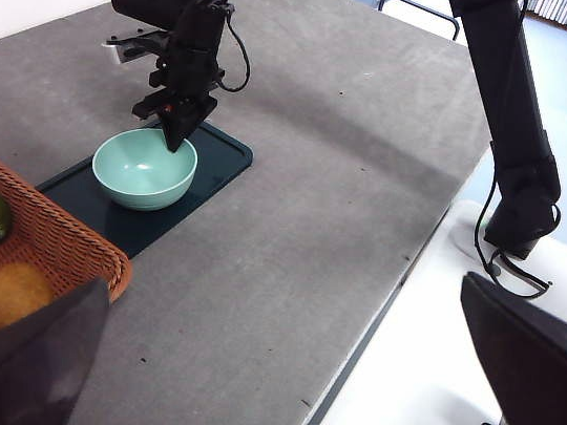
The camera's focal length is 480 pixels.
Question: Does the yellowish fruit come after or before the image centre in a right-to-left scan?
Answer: after

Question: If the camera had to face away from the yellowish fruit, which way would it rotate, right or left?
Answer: right

